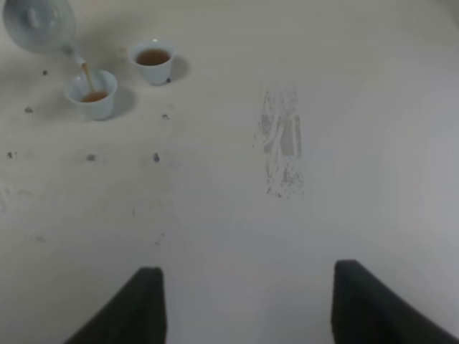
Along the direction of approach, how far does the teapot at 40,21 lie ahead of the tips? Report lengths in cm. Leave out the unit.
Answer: 38.2
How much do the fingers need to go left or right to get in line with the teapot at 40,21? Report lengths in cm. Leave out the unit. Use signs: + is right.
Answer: -19.8
